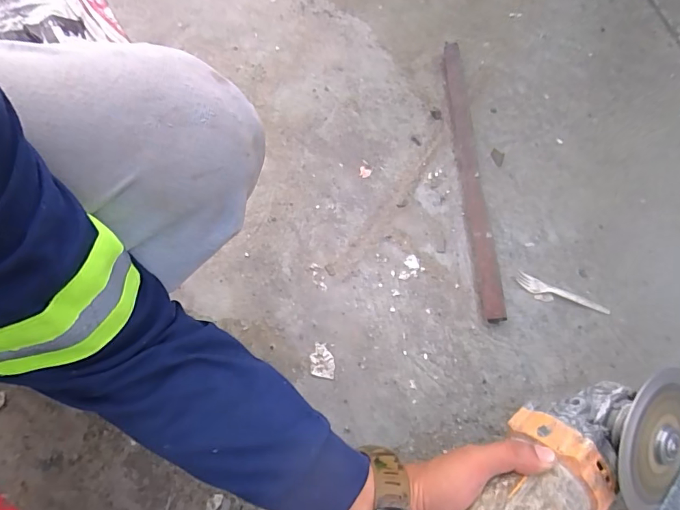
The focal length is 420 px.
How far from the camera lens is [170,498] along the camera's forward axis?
1.681 feet

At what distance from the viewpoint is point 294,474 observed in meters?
0.287

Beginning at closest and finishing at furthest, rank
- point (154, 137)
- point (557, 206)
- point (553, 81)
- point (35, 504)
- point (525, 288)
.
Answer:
point (154, 137) → point (35, 504) → point (525, 288) → point (557, 206) → point (553, 81)

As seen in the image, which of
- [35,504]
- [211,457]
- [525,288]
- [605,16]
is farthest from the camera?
[605,16]

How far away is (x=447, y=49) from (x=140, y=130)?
783 millimetres

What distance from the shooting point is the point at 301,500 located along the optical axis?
0.950 ft

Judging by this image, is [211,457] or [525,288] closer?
[211,457]

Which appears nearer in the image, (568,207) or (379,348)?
(379,348)

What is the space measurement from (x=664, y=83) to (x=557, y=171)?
335 millimetres

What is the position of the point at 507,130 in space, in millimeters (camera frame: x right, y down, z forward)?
(311, -231, 785)

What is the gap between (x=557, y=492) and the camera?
0.293m

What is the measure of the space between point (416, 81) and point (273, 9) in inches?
13.57

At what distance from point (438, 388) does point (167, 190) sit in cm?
46.8

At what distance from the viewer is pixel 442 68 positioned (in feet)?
2.762

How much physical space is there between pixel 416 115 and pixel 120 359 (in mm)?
681

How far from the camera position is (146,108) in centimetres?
22.6

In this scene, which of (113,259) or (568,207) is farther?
(568,207)

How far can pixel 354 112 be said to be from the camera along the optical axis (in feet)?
2.601

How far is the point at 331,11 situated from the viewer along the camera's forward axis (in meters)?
0.896

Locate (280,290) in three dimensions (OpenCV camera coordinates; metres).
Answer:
(-0.090, 0.053, 0.639)

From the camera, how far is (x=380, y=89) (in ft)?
2.693

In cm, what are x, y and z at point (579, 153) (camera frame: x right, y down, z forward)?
(43.2, -18.3, 76.4)

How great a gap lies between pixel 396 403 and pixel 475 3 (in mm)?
863
